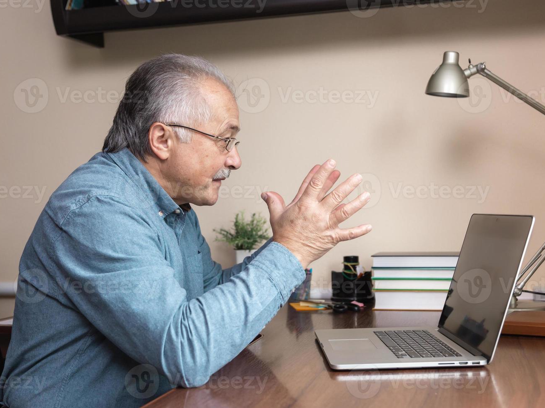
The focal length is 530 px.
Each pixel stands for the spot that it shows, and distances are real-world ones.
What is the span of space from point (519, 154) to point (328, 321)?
815 millimetres

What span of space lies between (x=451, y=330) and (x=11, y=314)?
5.65 feet

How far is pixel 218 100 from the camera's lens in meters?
1.19

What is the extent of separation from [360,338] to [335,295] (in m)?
0.58

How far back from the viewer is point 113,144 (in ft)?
3.87

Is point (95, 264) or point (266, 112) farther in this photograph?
point (266, 112)

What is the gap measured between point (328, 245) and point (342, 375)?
0.81 ft

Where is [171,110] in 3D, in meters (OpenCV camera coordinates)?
(-0.22, -0.20, 1.15)

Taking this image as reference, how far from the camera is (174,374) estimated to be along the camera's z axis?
0.83 meters

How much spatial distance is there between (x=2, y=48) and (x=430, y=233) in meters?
1.79

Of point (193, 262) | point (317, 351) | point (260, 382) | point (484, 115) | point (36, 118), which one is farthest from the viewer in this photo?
point (36, 118)

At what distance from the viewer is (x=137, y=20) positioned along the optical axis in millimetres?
1661

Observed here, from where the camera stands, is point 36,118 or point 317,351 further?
point 36,118

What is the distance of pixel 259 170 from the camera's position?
6.15 feet

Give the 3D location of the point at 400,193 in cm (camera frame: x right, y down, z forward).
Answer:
(42, -3, 173)

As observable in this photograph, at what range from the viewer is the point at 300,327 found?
128 centimetres

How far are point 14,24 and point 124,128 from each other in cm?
128

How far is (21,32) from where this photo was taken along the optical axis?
6.92 feet

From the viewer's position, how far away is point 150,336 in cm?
84

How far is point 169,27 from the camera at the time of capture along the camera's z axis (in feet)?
5.58

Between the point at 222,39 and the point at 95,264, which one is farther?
the point at 222,39

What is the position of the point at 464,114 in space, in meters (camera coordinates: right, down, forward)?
(0.61, -0.29, 1.67)

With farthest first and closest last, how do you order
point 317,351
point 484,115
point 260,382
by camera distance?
point 484,115
point 317,351
point 260,382
